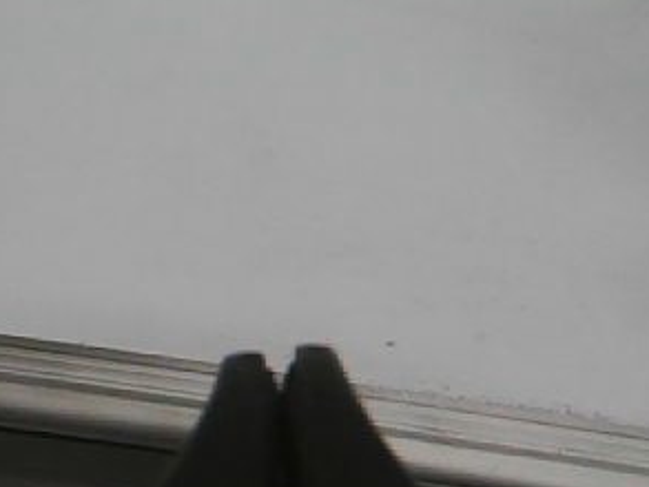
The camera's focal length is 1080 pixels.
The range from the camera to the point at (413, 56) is 29.3 centimetres.
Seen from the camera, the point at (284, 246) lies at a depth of 28.4 centimetres.
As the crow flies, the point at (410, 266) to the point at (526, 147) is 4.5 centimetres.
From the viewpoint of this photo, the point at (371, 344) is 28.2 centimetres away.
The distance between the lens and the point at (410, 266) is 28.5 centimetres.
